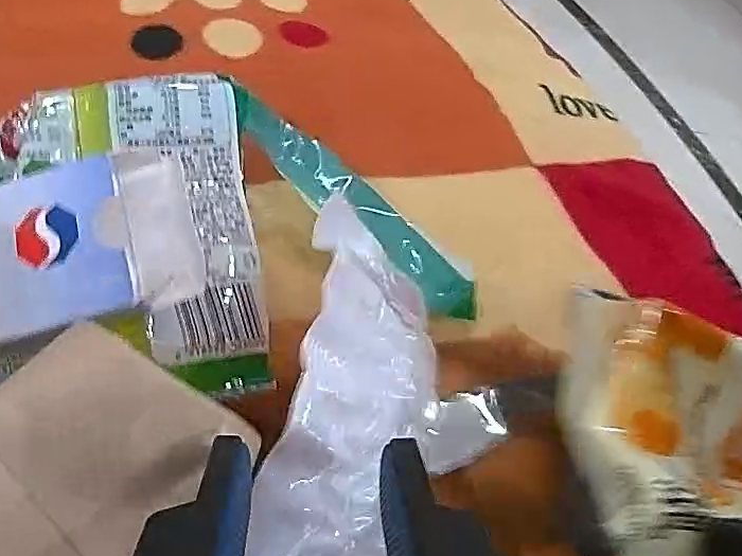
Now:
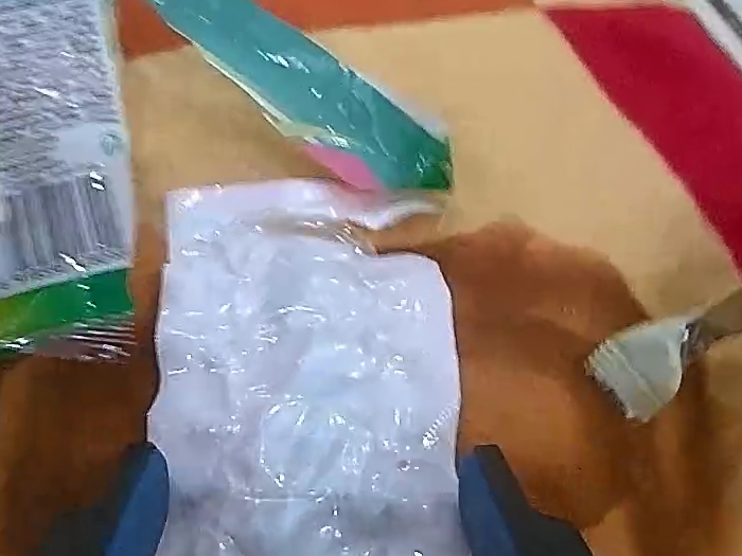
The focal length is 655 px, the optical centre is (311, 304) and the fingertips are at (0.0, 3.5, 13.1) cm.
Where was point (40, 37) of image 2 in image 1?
[193, 170]
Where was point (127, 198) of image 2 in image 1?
[263, 302]
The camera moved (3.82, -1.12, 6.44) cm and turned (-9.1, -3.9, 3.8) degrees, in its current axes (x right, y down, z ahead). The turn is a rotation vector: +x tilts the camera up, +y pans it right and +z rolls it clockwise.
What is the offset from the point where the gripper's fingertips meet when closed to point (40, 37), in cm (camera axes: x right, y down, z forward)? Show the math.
In image 1: (193, 170)
Lens distortion: too large to triangulate
Estimated depth ≈ 14.4 cm
Right of the camera ≈ -6.8 cm
Down from the camera ≈ -6.7 cm
From the fingertips = (right, down, depth) − fingertips = (-6.8, -6.7, 14.4) − (0.0, 3.5, 13.1) = (-6.8, -10.2, 1.3) cm
Between the fingers? no
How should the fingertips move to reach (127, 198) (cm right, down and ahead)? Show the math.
In image 1: (263, 302)
Lens distortion: small
With the camera's turn undone = (263, 302) rotated by (9.1, 3.9, -3.8) degrees = (304, 199)
Disparity in x = 304 − 127 = 177 px
Pixels from centre = 304 − 311 = -7 px
Depth = (focal length × move right − pixels from centre × move ahead) / disparity = (655 × 3.82 − (-7) × 6.44) / 177 = (2502.1 − (-45.08)) / 177 = 2547.18 / 177 = 14.4 cm
Right of the camera ≈ -4.2 cm
Down from the camera ≈ -2.4 cm
From the fingertips = (right, down, depth) − fingertips = (-4.2, -2.4, 14.4) − (0.0, 3.5, 13.1) = (-4.2, -5.9, 1.3) cm
Between the fingers? no
